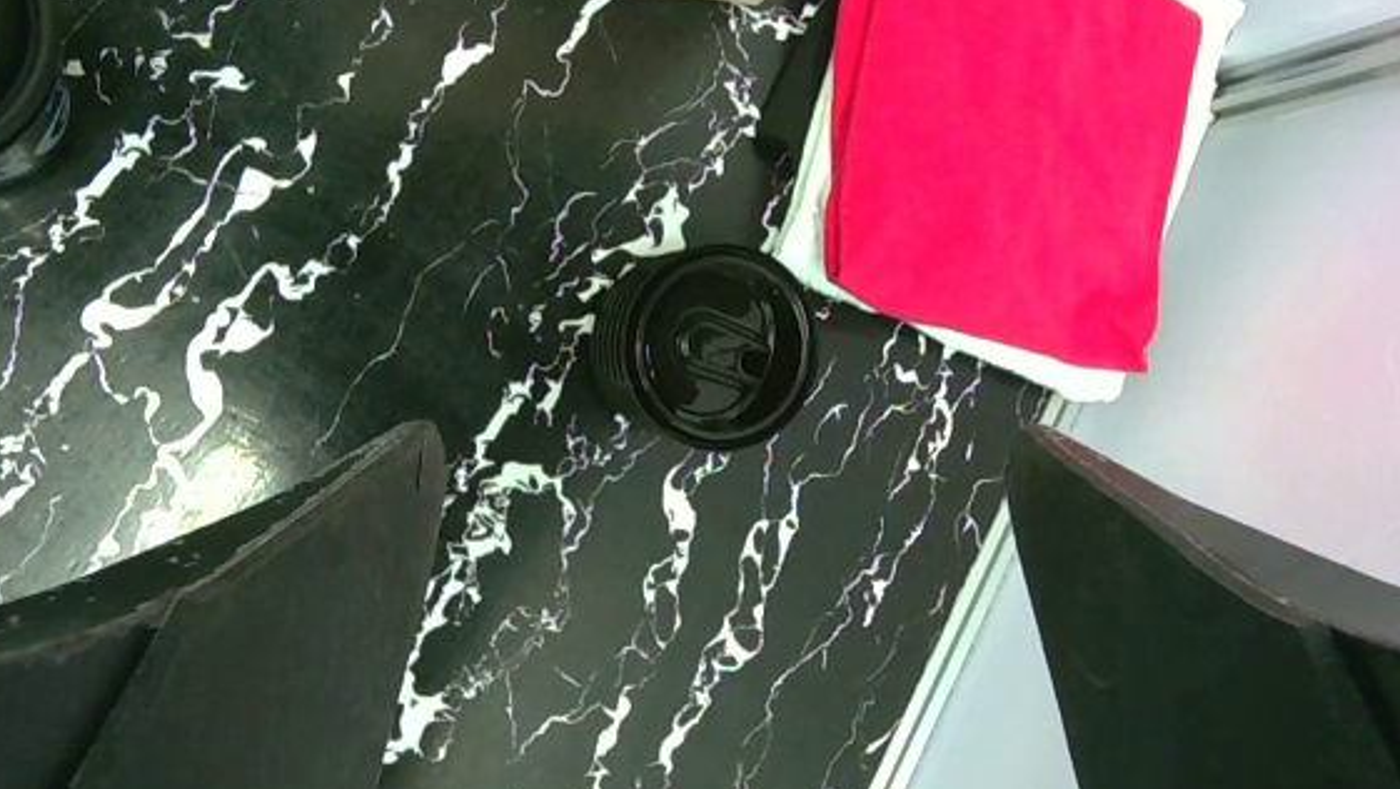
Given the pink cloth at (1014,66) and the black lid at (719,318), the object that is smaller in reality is the black lid.
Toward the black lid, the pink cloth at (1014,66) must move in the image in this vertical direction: down.
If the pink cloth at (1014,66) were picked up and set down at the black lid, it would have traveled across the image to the left.
